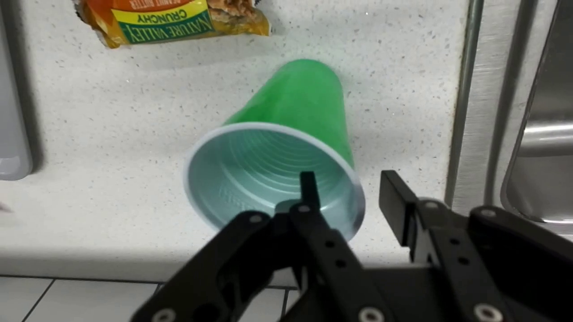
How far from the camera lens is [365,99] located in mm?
252

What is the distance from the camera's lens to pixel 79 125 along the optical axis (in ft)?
1.038

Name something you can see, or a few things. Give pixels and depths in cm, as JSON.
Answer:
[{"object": "snack bar", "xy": [165, 23], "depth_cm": 20.9}]

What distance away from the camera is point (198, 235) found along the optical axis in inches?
15.99

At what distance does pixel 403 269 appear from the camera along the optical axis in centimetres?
9.3

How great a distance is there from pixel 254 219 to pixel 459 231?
0.218ft

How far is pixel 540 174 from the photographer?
13.48 inches

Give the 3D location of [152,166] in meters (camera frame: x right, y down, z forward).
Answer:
(-0.141, 0.009, 0.337)

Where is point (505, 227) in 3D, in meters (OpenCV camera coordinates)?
(0.071, 0.023, 0.108)

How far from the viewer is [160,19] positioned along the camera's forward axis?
0.207 metres

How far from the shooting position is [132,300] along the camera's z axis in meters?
0.495

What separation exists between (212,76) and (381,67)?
13.0 centimetres

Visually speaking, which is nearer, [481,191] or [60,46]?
[60,46]

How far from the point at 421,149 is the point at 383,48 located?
0.313ft

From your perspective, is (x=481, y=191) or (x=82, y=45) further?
(x=481, y=191)

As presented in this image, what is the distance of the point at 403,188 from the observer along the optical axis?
0.456ft

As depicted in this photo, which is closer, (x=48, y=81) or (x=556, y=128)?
(x=48, y=81)

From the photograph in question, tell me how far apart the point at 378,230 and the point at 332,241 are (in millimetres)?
269
